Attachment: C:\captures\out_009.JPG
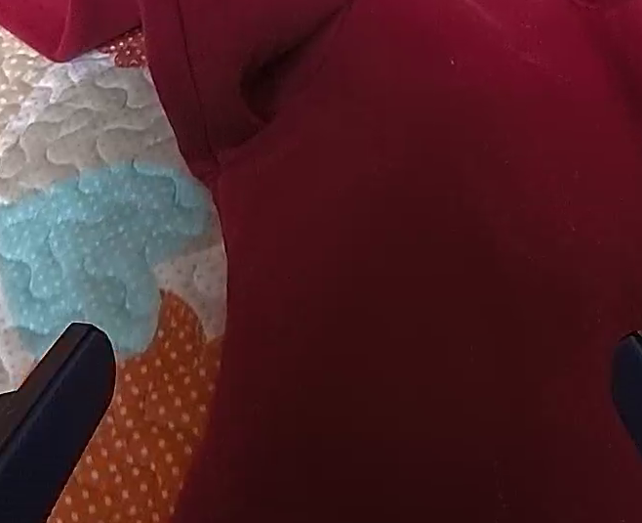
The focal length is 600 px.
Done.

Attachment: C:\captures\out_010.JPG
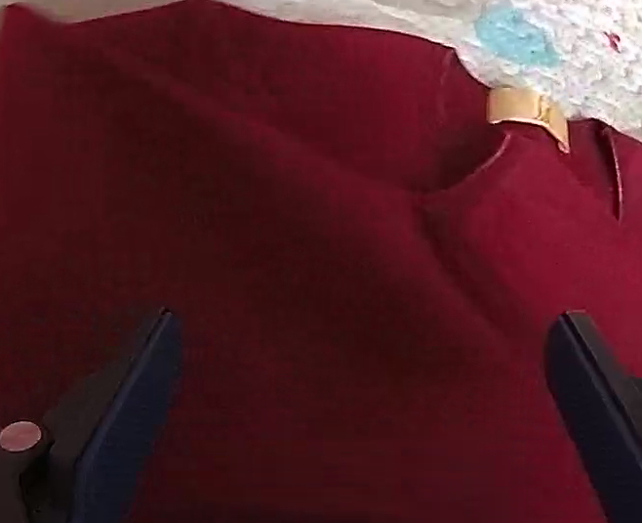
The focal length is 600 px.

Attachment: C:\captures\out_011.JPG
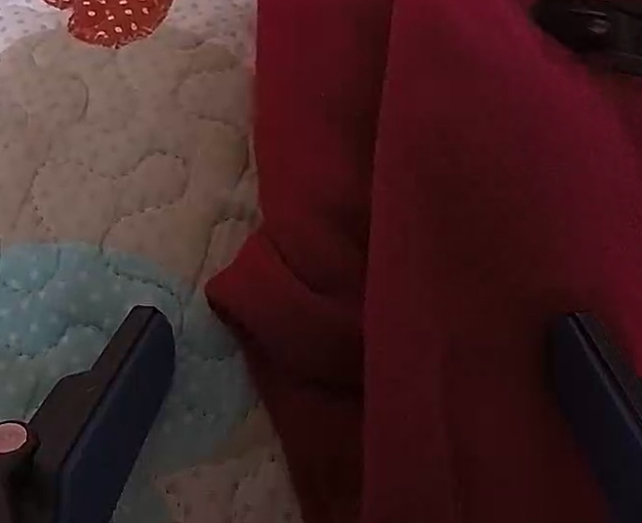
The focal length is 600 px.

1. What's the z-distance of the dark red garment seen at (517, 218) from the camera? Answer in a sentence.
The camera is 4.9 inches from the dark red garment seen at (517, 218).
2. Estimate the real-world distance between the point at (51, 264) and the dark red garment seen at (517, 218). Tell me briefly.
Around 4.0 inches, point to point.
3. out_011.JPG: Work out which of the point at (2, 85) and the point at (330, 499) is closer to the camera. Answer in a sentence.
The point at (330, 499) is closest.
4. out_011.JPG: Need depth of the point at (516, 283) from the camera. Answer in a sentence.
It's roughly 4.8 inches from the lens.
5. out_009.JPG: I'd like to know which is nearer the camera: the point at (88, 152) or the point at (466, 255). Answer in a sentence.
The point at (466, 255) is nearer the lens.
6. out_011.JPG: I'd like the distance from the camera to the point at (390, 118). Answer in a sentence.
I'd say 5.2 inches.
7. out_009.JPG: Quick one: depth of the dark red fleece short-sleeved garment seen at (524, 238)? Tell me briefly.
Depth: 7.3 inches.
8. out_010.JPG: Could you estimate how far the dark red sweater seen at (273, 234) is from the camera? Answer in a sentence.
I'd say 6.8 inches.
